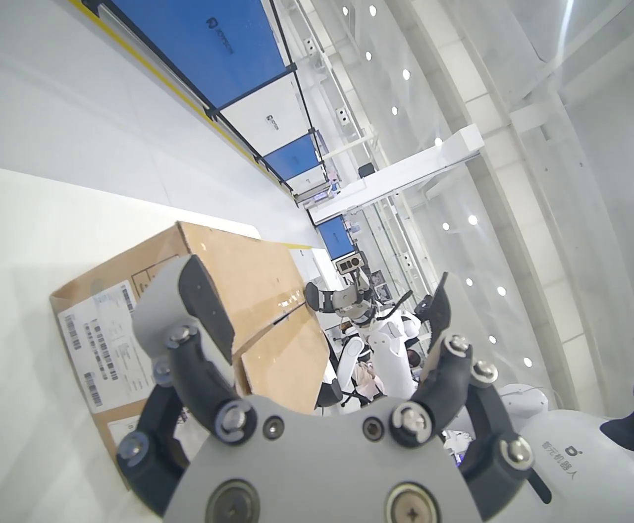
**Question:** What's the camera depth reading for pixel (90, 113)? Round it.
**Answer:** 4 ft

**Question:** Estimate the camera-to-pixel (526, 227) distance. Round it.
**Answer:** 15 ft

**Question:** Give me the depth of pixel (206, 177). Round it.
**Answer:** 7 ft

